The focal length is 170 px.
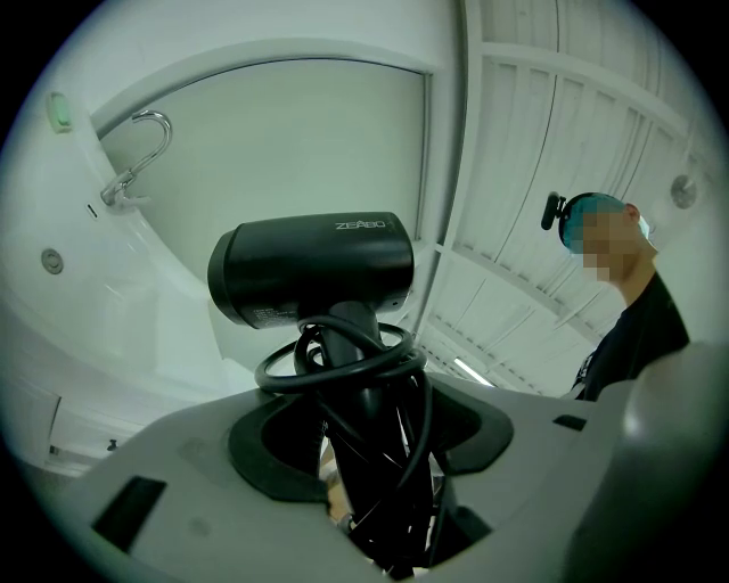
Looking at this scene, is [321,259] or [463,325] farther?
[463,325]

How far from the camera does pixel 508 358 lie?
2.01 meters

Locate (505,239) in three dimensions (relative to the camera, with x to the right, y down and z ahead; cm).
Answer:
(126.5, -46.6, 128.2)

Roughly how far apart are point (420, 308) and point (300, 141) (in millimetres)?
2583

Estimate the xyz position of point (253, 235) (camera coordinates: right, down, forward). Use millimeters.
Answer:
(-67, -33, 89)

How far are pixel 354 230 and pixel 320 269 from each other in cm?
3.0

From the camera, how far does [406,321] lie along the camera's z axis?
284.3 centimetres

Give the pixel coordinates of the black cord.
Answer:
(343, 358)

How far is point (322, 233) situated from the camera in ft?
0.31

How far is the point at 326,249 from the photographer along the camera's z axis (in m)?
0.09

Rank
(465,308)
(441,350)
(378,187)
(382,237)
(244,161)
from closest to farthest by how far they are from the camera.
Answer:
(382,237) < (244,161) < (378,187) < (465,308) < (441,350)

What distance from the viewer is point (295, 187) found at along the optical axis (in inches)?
27.34

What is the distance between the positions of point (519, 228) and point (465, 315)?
145.9 cm

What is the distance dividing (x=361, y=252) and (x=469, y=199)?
1.73m

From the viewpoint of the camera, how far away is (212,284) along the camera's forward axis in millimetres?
87

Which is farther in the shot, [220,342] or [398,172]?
[398,172]

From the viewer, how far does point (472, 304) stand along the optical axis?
6.706 feet

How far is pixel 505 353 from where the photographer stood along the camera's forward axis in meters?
2.02
